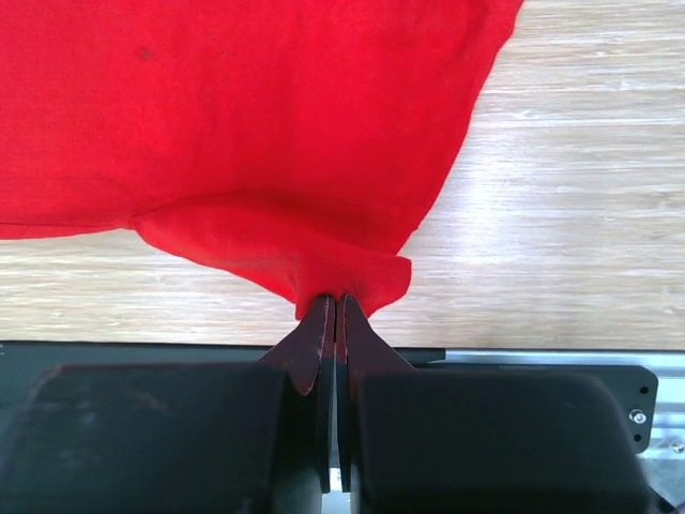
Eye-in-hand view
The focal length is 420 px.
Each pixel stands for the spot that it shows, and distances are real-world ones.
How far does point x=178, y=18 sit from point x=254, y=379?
32.2 centimeters
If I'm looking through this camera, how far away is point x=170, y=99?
29.6 centimeters
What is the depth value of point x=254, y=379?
3.5 centimeters
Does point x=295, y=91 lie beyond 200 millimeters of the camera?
Yes
